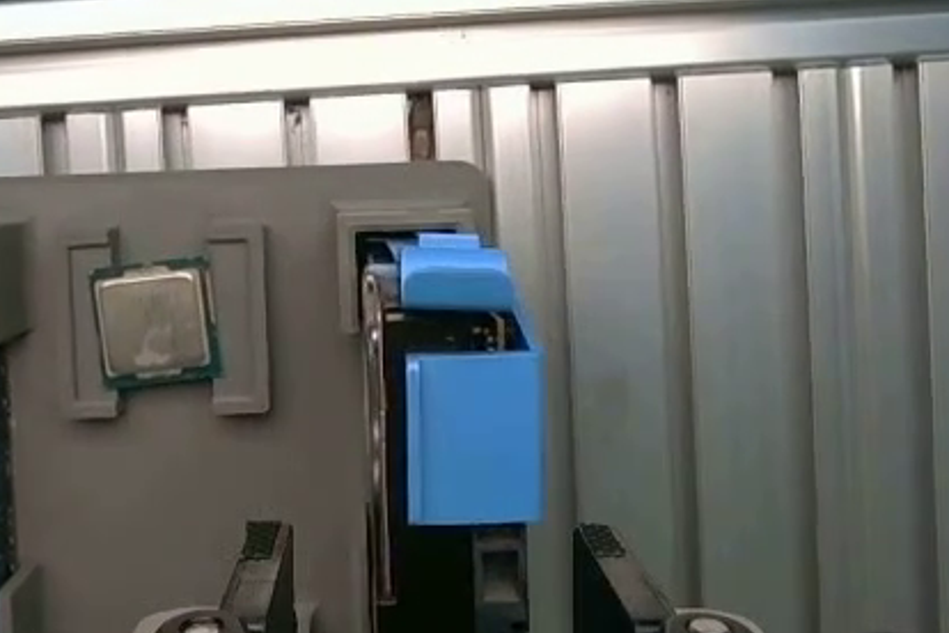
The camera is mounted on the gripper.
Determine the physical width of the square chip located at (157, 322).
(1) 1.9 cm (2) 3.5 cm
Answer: 2
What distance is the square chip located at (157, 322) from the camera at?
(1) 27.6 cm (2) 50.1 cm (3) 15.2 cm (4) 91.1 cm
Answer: 1
